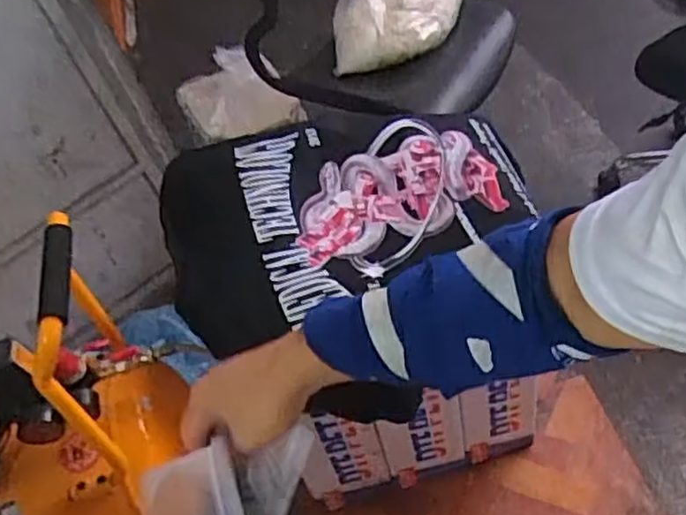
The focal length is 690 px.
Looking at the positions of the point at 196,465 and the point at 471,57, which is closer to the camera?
the point at 196,465

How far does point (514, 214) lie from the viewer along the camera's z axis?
1.004 meters

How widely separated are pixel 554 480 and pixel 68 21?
131.0 centimetres

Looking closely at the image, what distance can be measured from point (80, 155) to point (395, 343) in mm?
1275

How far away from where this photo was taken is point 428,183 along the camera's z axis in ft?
3.450

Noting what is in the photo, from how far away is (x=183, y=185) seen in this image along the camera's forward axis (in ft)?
3.370

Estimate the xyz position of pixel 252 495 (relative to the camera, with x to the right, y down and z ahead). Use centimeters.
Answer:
(-7.0, 19.1, 57.3)

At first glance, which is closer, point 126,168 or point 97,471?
point 97,471

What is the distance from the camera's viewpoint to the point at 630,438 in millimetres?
1393

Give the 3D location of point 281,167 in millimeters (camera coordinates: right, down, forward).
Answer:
(-84, -133, 1073)

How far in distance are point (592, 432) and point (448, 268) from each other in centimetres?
114.9

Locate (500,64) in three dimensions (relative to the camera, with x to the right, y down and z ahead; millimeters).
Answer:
(371, -450, 1595)

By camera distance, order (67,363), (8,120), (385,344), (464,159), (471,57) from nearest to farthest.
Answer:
(385,344), (67,363), (464,159), (8,120), (471,57)

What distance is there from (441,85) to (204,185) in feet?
2.382

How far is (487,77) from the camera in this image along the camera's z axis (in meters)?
1.595

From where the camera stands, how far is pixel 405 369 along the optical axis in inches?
18.22

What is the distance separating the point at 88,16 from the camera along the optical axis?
1466mm

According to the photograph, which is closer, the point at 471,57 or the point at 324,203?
the point at 324,203

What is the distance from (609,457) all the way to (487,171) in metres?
0.736

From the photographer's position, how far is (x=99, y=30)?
1487 millimetres

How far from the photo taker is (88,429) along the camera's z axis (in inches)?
35.72

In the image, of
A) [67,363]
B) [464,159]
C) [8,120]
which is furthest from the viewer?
[8,120]

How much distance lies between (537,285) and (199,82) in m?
1.640
